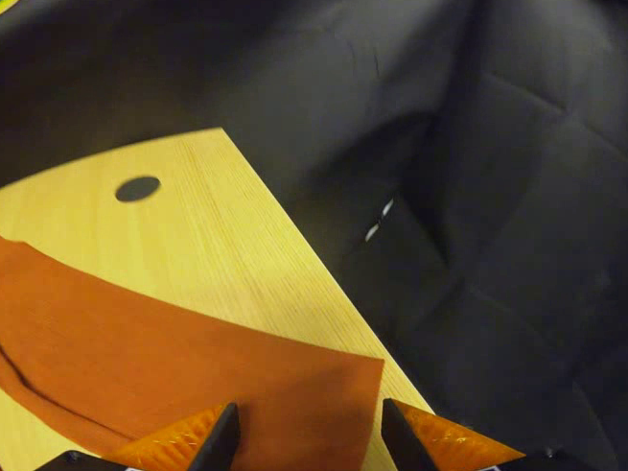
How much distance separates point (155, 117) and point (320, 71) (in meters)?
0.269

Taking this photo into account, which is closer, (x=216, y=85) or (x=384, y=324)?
(x=216, y=85)

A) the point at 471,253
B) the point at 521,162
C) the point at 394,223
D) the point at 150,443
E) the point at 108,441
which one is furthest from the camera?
the point at 394,223

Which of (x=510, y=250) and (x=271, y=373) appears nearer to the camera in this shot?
(x=271, y=373)

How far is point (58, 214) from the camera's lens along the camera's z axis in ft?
0.790

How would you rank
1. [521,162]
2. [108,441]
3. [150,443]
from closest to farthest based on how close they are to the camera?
[150,443] < [108,441] < [521,162]

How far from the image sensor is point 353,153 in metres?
0.584

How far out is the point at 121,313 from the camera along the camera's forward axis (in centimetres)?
16.7

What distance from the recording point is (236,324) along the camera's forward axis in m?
0.173

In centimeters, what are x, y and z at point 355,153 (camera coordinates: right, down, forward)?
(8.1, -18.4, 58.6)

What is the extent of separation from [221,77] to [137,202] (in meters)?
0.263

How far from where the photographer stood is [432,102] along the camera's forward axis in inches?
21.22

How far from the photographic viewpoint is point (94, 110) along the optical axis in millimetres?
321

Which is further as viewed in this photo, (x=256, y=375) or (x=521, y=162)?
(x=521, y=162)

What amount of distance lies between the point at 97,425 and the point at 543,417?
0.633m

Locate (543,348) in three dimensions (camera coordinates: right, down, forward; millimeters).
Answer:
(378, 196, 369)

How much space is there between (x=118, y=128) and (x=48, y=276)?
0.966ft

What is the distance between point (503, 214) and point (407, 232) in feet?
0.793

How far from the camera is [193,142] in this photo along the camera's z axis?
377 millimetres

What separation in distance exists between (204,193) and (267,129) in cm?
25.5

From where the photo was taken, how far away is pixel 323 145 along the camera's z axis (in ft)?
1.796

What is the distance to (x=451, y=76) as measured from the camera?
47.0 cm

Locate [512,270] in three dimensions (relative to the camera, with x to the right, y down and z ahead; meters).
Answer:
(0.323, 0.056, 0.424)
